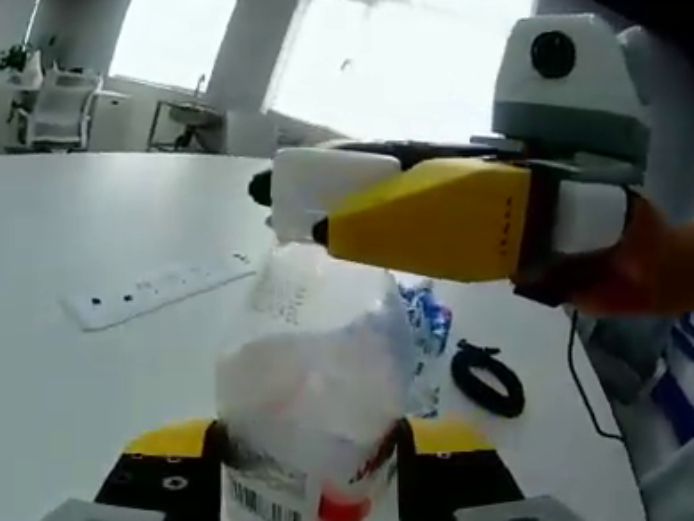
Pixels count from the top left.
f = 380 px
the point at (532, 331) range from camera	654 mm
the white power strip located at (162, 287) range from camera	364 mm
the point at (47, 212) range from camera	396 mm
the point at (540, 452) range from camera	315 mm
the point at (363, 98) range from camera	2532 mm
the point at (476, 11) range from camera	2082 mm
